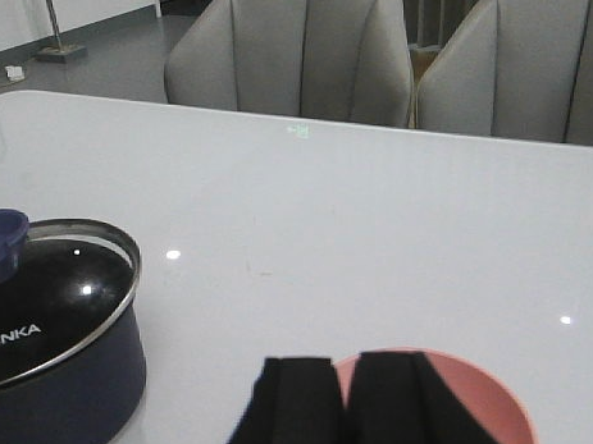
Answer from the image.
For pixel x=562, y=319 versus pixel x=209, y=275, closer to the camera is pixel x=562, y=319.
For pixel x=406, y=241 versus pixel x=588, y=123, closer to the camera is pixel x=406, y=241.
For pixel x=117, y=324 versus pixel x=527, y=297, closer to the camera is pixel x=117, y=324.
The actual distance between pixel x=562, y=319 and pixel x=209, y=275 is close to 314 mm.
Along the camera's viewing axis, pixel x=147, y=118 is 985 mm out.
